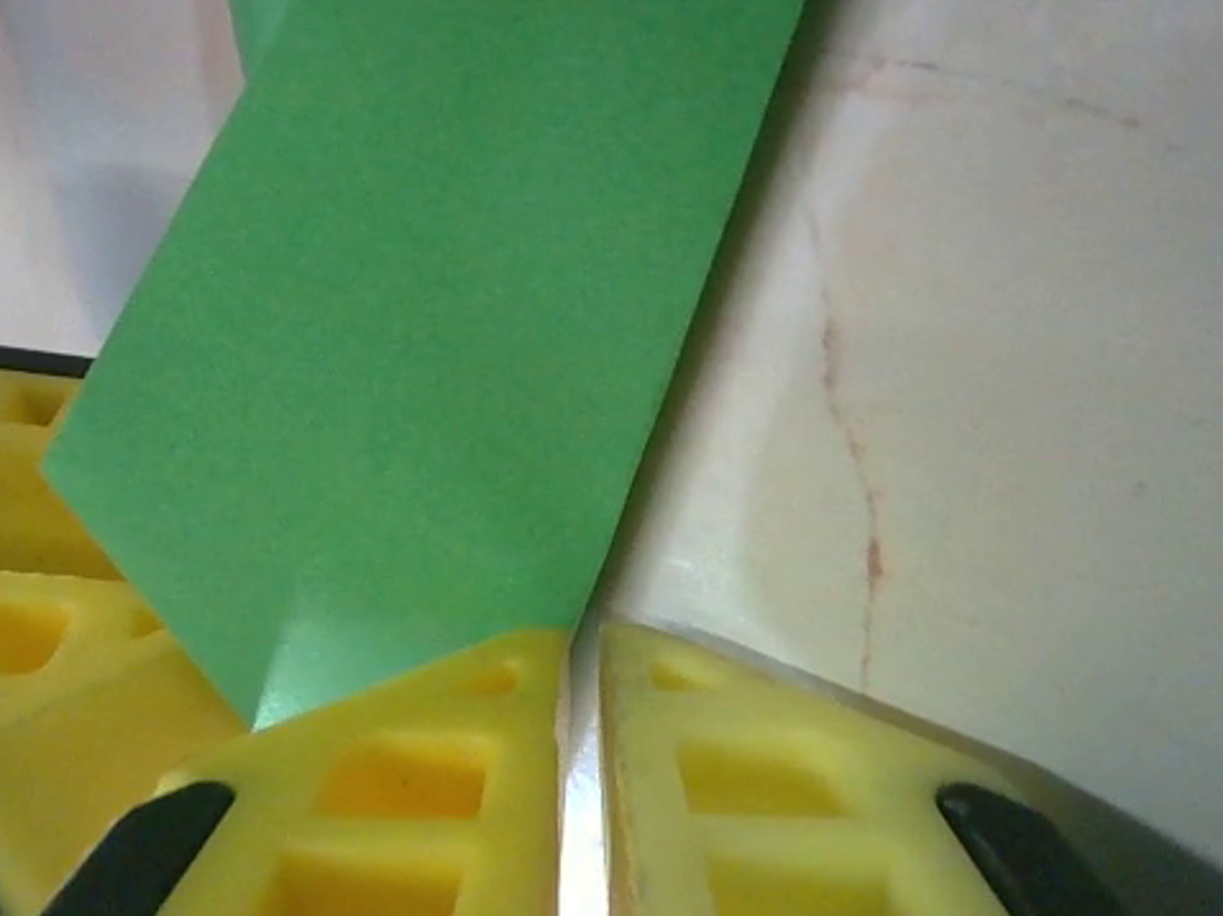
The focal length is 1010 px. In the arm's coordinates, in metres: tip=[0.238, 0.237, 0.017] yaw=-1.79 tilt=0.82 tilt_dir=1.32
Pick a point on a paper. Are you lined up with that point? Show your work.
Paper: pixel (477, 292)
Where the gripper would land if it went straight down: (637, 640)
Gap right in the picture: about -0.008 m
Gap up in the picture: about 0.038 m
Picture right, in the arm's axes = (cos(yaw), sin(yaw)) = (cos(-1.79), sin(-1.79)) = (-0.217, -0.976)
Picture up, in the arm's axes = (-sin(yaw), cos(yaw)) = (0.976, -0.217)
Move = gap right * picture right + gap up * picture up = -0.008 * (-0.217, -0.976) + 0.038 * (0.976, -0.217) = (0.039, 0.000) m
New position = tip + move = (0.238, 0.237) + (0.039, 0.000) = (0.277, 0.237) m
Distance to move = sqrt(0.039^2 + 0.000^2) = 0.039 m
Lined up (within 0.02 m)? 0.039 >= 0.02, so no
